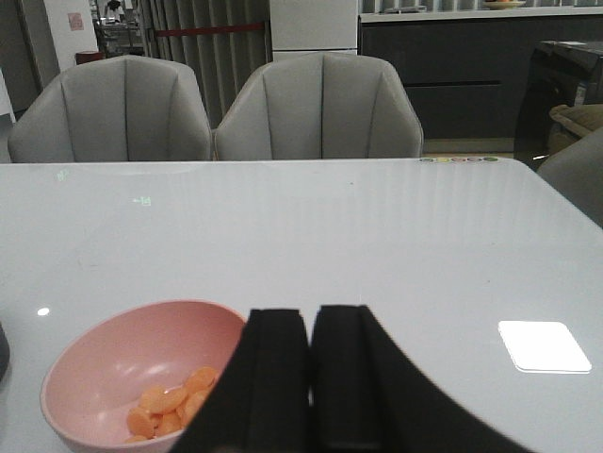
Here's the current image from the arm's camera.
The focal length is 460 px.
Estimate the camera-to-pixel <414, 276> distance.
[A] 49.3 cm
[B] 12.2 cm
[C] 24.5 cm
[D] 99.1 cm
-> A
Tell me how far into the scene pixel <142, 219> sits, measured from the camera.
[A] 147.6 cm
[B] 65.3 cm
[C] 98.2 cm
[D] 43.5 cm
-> B
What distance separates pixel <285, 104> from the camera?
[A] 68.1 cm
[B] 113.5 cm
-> B
